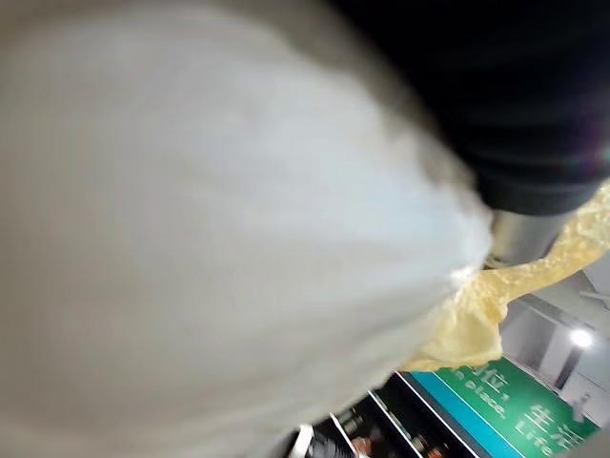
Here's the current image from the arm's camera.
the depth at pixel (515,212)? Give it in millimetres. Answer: 77
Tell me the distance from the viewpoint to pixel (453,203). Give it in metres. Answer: 0.072
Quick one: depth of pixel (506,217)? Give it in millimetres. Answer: 80
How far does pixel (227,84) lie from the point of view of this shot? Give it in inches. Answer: 2.0
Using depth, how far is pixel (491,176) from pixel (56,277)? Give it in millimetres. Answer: 90
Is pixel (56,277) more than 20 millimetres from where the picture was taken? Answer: Yes.
